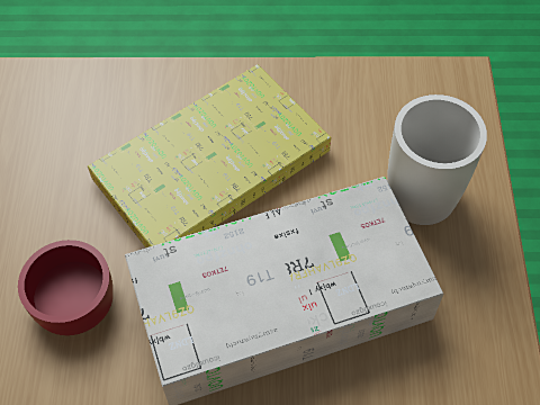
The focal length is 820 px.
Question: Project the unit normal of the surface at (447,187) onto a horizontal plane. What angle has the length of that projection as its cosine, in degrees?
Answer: 2 degrees.

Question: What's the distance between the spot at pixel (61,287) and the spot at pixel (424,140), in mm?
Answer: 308 mm.

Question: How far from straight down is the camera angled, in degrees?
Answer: 31 degrees.

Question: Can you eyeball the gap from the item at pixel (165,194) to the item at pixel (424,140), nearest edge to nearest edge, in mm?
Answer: 55 mm.

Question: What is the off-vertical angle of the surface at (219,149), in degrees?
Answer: 90 degrees.

